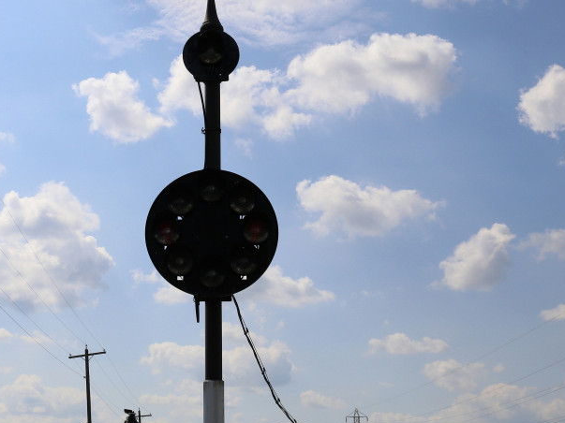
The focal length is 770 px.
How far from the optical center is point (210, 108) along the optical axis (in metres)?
7.88

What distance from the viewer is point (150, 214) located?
22.2ft

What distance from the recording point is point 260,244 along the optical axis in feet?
21.9

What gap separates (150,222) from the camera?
22.2 ft
